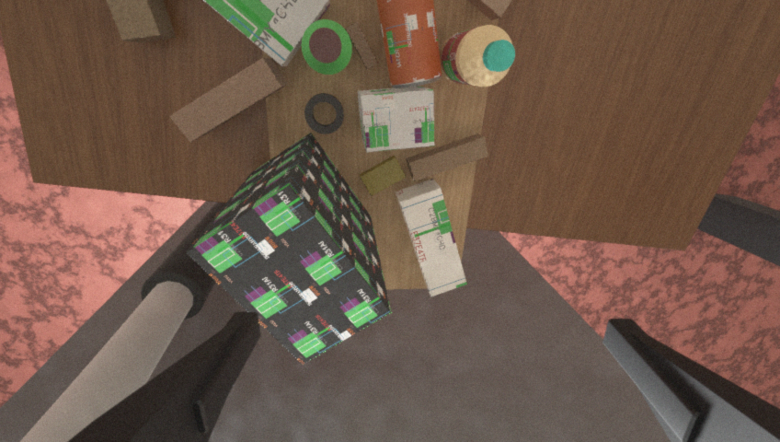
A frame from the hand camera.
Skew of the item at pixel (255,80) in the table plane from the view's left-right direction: 29 deg
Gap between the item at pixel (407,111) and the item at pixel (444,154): 2.8 centimeters
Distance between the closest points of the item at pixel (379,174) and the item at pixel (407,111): 2.7 centimeters
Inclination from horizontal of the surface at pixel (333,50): 0 deg
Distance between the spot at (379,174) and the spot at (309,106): 13.4 centimeters
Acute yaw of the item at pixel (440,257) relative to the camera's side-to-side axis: 72 deg
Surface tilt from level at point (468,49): 54 deg
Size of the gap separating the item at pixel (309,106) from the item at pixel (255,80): 3.3 centimeters
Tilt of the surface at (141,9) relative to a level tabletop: 0 deg
